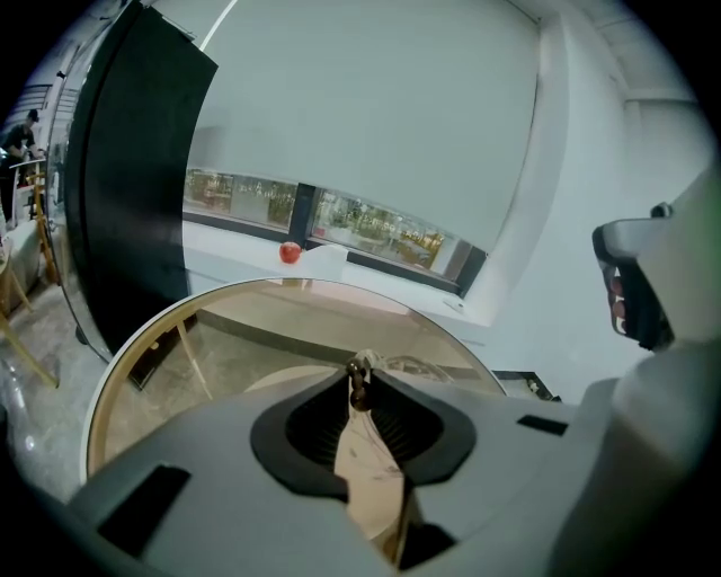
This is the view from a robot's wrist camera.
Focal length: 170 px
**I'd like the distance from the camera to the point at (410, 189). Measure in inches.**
23.4

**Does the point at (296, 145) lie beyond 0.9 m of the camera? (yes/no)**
No

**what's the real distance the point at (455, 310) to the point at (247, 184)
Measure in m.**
1.249

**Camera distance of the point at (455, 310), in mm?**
702

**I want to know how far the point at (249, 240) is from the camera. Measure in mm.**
674

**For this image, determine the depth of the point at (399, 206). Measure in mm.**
619

